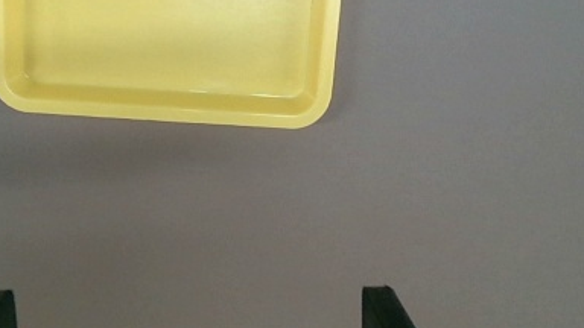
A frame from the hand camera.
Input: Where in the image do you see a yellow tray, and how far from the camera (in cm)? Return JSON.
Output: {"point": [166, 105], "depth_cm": 57.8}
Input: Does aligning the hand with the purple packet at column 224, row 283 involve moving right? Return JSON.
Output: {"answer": null}
